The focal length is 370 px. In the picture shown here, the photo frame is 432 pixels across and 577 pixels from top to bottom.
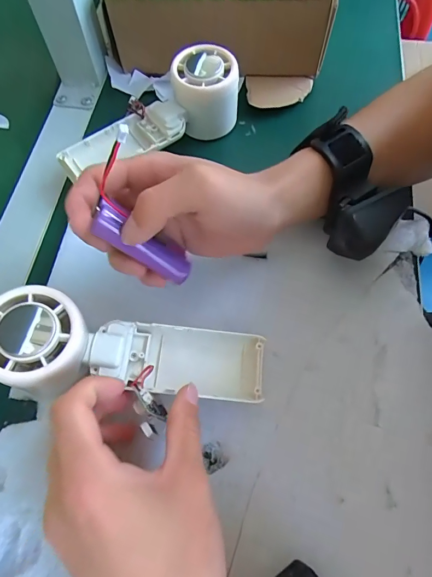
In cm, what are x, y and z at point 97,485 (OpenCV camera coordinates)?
(-4.9, 8.1, 15.4)

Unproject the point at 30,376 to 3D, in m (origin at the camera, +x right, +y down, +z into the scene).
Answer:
(-0.097, 0.046, 0.196)

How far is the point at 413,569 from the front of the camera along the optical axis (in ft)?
0.673

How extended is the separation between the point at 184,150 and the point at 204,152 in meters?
0.019

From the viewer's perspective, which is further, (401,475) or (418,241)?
(418,241)

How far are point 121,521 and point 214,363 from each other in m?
0.110

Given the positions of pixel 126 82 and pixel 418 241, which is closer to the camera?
pixel 418 241

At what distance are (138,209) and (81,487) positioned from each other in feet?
0.434

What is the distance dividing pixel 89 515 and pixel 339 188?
233 millimetres

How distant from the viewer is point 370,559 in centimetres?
20.6

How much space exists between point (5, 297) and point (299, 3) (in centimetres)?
32.4

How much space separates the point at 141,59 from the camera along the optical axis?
36.5 cm

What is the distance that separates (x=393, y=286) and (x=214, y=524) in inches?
7.95

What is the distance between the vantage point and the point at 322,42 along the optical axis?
338 mm

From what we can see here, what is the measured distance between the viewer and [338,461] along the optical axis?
0.229m

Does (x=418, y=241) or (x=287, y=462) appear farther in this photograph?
(x=418, y=241)

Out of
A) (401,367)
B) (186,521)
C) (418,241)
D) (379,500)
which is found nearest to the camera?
(186,521)

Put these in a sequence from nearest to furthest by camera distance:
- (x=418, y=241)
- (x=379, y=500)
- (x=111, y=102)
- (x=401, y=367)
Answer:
(x=379, y=500) → (x=401, y=367) → (x=418, y=241) → (x=111, y=102)

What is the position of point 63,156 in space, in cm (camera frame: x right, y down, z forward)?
(-12.5, -10.8, 30.5)

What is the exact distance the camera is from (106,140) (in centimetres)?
32.1

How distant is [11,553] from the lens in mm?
210

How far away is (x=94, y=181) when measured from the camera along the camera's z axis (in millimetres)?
215

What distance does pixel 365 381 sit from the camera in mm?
246
